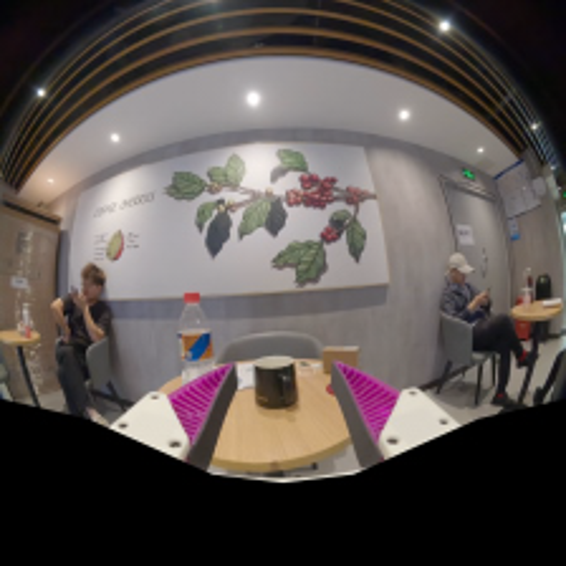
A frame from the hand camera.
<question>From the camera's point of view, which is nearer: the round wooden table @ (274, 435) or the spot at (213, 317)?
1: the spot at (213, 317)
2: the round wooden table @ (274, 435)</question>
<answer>2</answer>
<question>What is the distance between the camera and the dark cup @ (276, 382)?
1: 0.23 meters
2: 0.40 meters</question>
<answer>2</answer>
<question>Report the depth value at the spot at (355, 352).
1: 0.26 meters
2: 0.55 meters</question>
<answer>2</answer>
